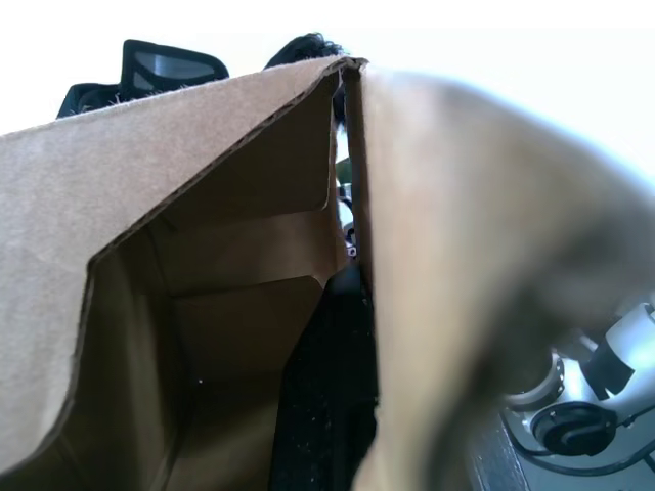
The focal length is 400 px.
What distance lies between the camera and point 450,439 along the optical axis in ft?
0.27

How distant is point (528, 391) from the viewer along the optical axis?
359 millimetres

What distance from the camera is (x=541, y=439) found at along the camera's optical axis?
0.34 m

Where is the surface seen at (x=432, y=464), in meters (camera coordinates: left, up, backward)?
(-0.021, -0.044, -0.079)

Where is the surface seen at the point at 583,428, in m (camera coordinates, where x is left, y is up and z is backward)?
(-0.210, -0.151, -0.324)

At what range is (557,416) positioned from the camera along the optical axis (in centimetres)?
33.4

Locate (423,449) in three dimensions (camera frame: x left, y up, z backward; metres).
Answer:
(-0.019, -0.041, -0.079)

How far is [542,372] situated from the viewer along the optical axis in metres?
0.40

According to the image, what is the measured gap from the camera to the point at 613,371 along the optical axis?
31.4 centimetres

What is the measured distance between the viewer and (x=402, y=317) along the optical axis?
0.10m

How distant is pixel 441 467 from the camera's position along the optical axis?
0.08 metres

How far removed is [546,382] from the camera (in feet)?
1.11
